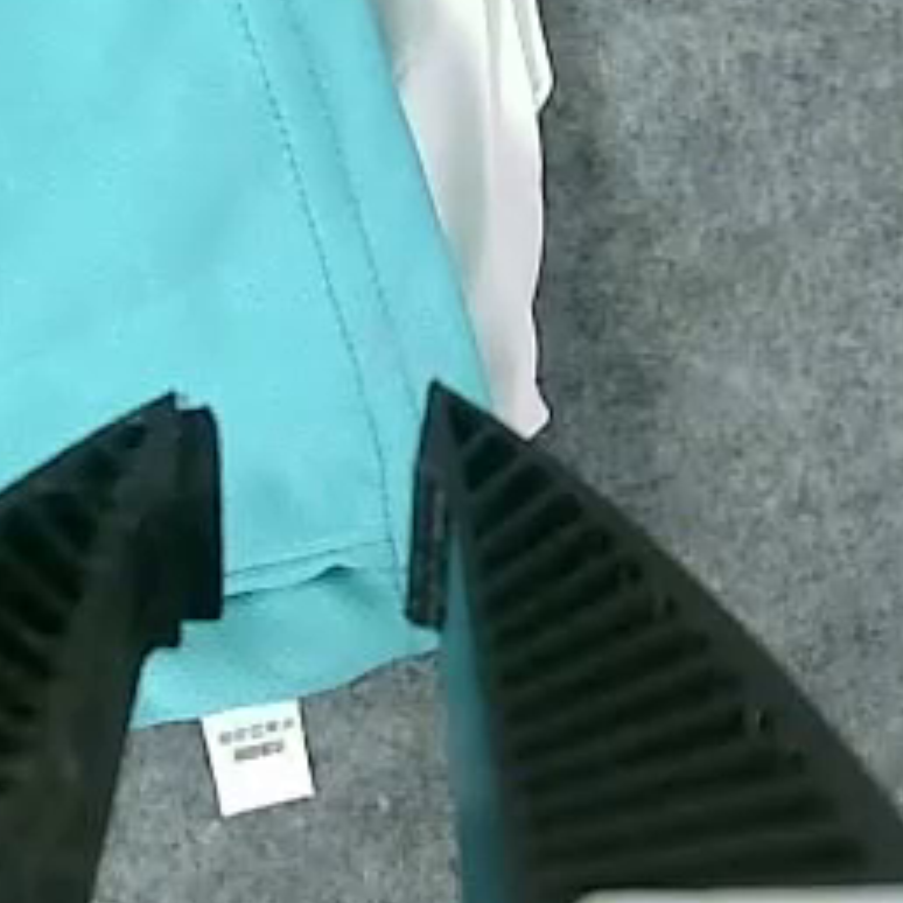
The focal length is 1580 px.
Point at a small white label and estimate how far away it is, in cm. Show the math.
Position in the image: (260, 750)
Edges: (248, 707), (268, 807)
Size in pixels = √((268 − 248)² + (807 − 707)²) = 102 px
Actual size ≈ 1.3 cm
Distance from the camera = focal length × actual size / size in pixels = 1580 × 1.3 / 102 = 20.1 cm
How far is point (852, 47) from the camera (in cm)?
28.6
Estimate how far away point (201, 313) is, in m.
0.221
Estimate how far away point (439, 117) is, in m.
0.245
